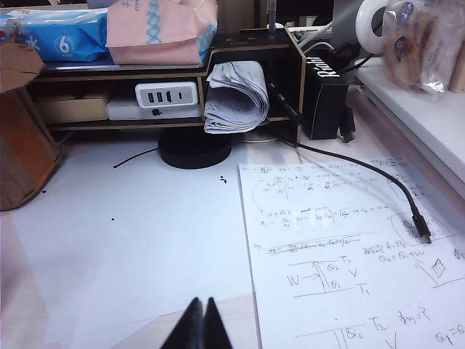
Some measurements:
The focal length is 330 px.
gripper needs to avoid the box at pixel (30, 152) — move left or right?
right
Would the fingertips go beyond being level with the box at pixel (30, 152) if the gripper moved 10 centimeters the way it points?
no
